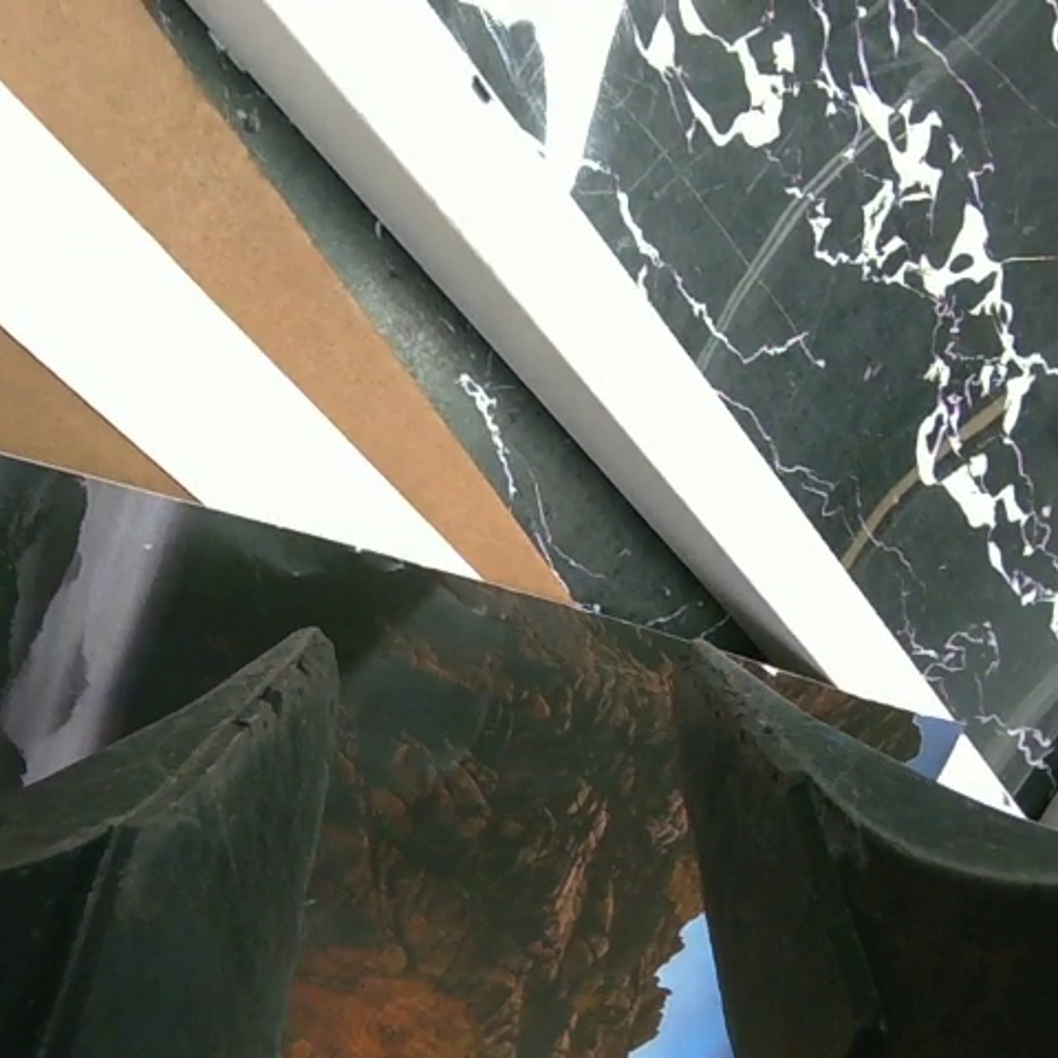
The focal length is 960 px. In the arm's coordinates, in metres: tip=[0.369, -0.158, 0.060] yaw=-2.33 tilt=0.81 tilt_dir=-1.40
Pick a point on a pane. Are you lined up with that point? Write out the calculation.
Pane: pixel (1010, 232)
Spot straight below the gripper: (396, 587)
Error right in the picture ~ 0.188 m
Error up in the picture ~ 0.071 m
Picture right, in the arm's axes = (cos(yaw), sin(yaw)) = (cos(-2.33), sin(-2.33)) = (-0.688, -0.725)
Picture up, in the arm's axes = (-sin(yaw), cos(yaw)) = (0.725, -0.688)
Move = error right * picture right + error up * picture up = 0.188 * (-0.688, -0.725) + 0.071 * (0.725, -0.688) = (-0.078, -0.185) m
Target = tip + move = (0.369, -0.158) + (-0.078, -0.185) = (0.291, -0.343) m
Distance to move = sqrt((-0.078)**2 + (-0.185)**2) = 0.201 m
Lined up (within 0.02 m)? 0.201 >= 0.02, so no
